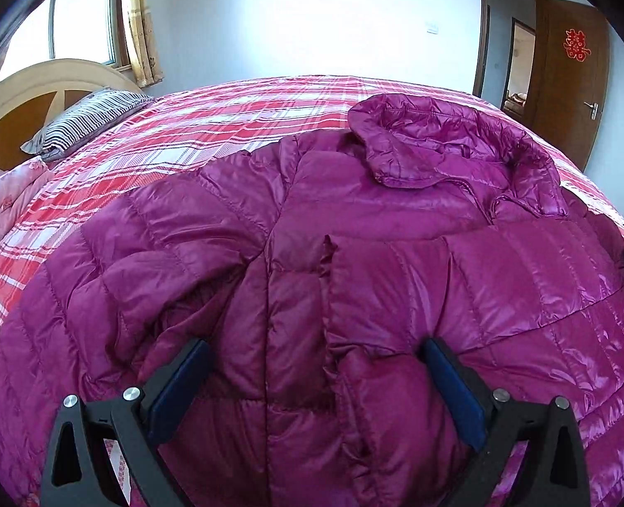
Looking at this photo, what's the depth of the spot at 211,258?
123 millimeters.
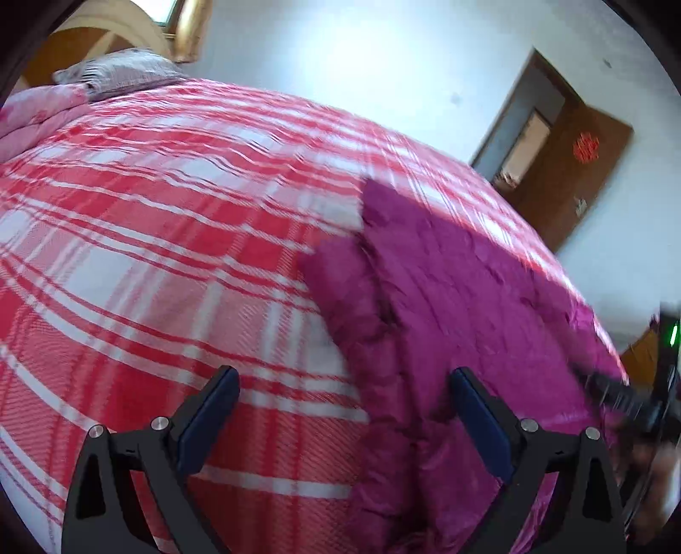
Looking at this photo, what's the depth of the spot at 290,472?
95 millimeters.
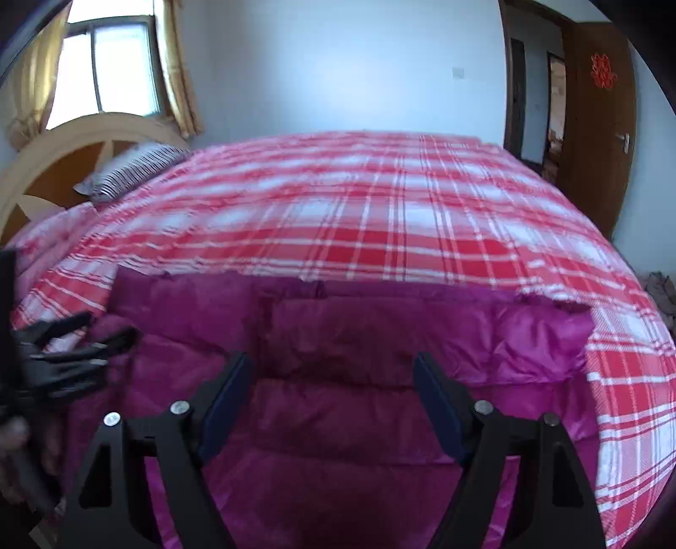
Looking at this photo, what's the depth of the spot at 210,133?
1932 millimeters.
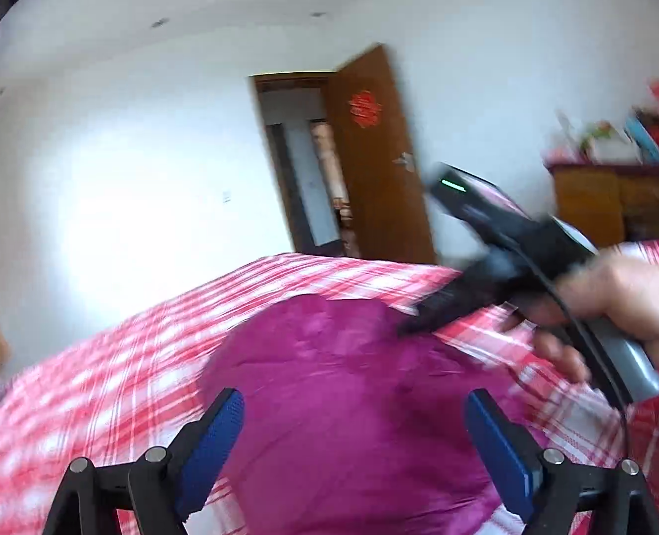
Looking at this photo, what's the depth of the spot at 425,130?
2130 millimeters.
